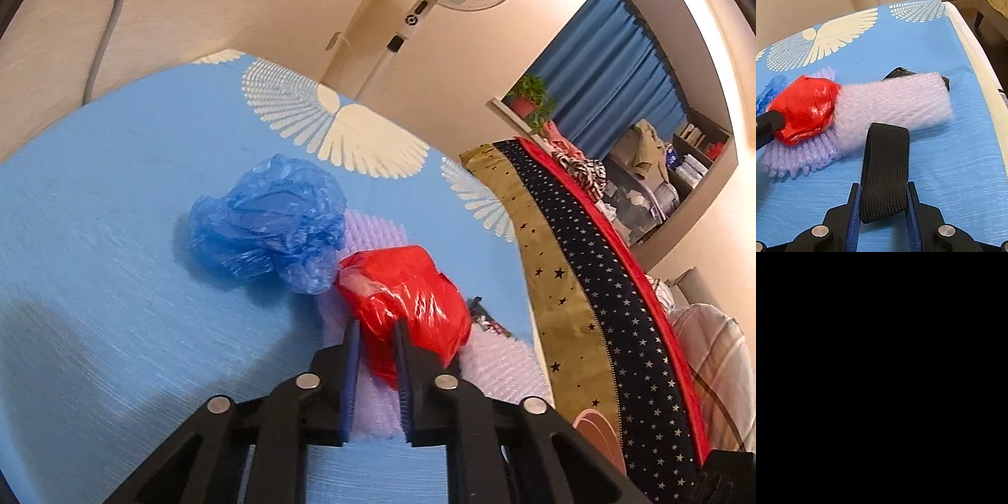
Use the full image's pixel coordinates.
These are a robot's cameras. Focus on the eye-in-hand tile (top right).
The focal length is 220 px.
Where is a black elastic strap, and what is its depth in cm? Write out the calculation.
Position in the image: (885, 167)
Opposite edges: (861, 172), (908, 176)
Size in the image = √((908 - 861)² + (176 - 172)²) = 47 px
Real size ≈ 2.8 cm
Depth = focal length · real size / size in the image = 220 · 2.8 / 47 = 13.1 cm
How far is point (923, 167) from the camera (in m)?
0.146
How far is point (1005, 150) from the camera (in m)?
0.132
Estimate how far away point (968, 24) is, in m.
1.055
